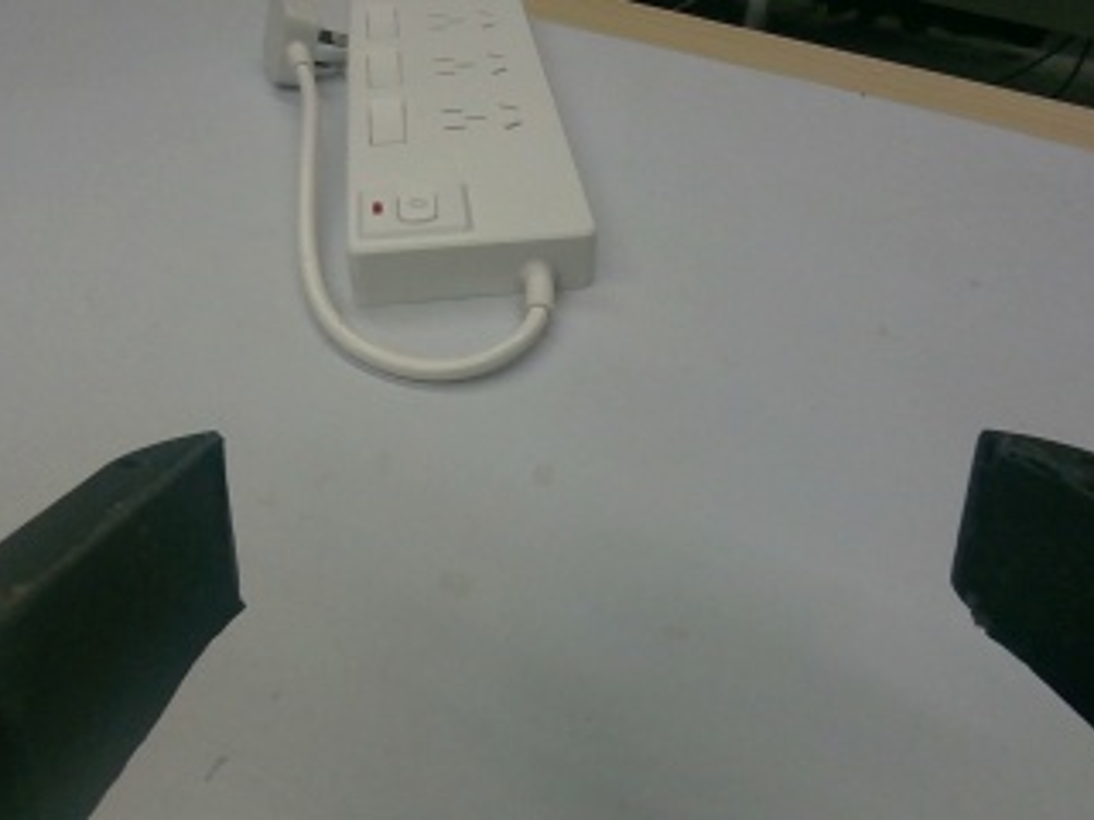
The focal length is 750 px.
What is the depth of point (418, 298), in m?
0.263
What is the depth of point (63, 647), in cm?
6.2
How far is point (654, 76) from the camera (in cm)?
37.0
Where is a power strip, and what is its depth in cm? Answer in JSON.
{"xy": [466, 189], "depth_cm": 26.6}
